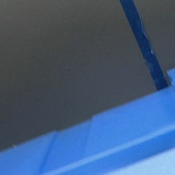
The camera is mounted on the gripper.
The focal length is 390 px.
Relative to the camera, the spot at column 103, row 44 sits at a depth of 0.32 m.
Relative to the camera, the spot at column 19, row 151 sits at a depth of 0.31 m.
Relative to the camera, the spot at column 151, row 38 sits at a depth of 0.32 m.
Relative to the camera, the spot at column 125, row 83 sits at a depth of 0.33 m.
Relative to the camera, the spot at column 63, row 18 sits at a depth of 0.32 m.
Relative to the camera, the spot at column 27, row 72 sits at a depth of 0.33 m.
